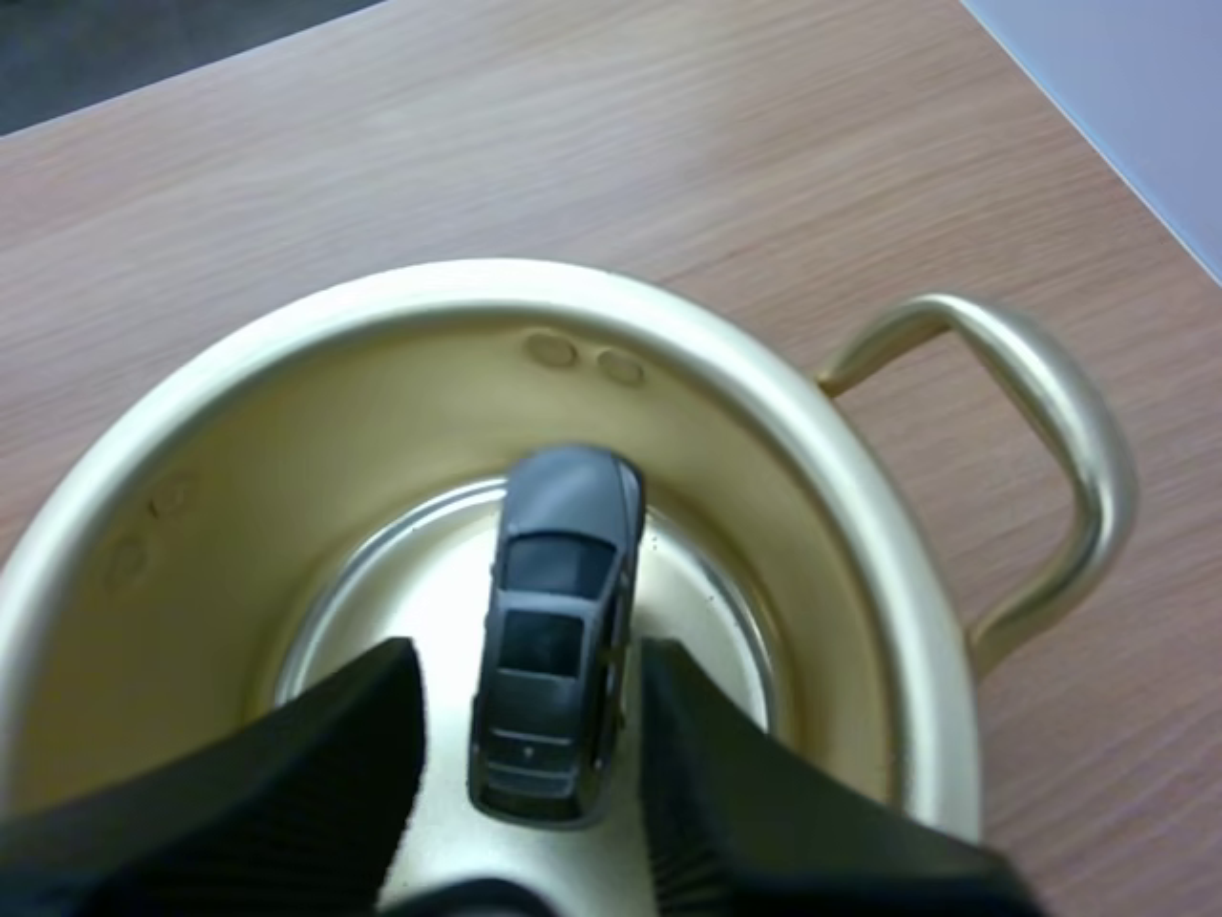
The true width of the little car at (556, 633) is 2.3 centimeters.
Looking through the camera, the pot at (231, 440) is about 14.9 centimeters away.
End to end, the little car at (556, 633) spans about 6.0 centimeters.
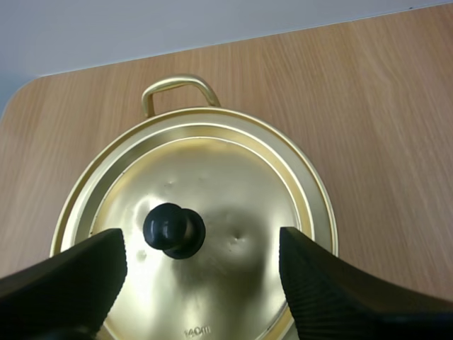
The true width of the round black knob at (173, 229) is 3.4 centimeters.
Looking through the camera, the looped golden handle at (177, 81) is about 18.0 centimeters away.
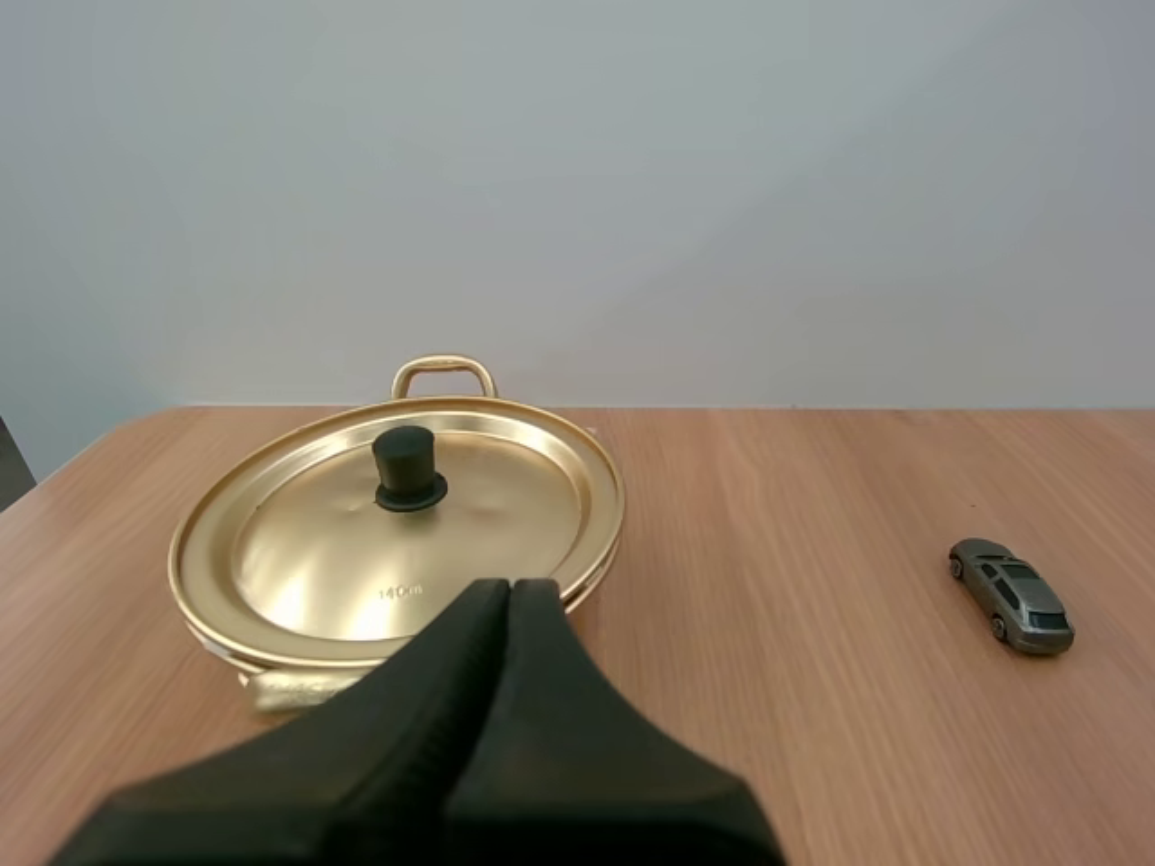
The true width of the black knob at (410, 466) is 2.0 centimeters.
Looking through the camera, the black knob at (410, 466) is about 25.6 centimeters away.
